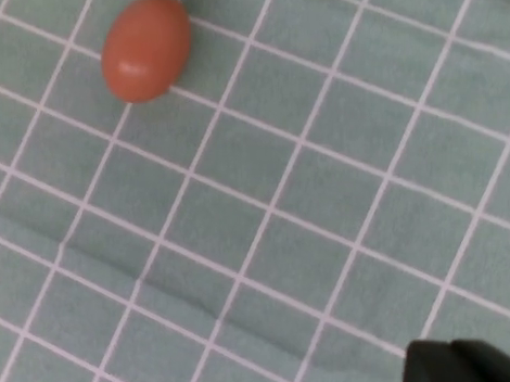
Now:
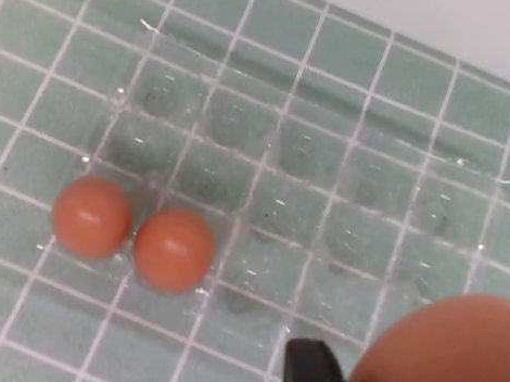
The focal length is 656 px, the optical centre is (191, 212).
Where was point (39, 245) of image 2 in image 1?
out of view
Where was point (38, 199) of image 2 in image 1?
out of view
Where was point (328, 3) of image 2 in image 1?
out of view
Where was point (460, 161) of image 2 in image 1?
out of view
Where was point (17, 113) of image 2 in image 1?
out of view
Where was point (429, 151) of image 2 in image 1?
out of view
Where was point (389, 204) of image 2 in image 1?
out of view
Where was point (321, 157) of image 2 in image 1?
out of view
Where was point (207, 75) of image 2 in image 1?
out of view
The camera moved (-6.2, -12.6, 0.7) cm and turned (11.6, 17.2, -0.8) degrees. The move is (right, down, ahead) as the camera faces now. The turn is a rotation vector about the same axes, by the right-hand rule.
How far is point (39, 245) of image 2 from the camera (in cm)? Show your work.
Same point in image 1: out of view, so can't triangulate
Depth ≈ 37.5 cm
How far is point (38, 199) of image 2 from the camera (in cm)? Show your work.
Same point in image 1: out of view, so can't triangulate
Depth ≈ 38.5 cm
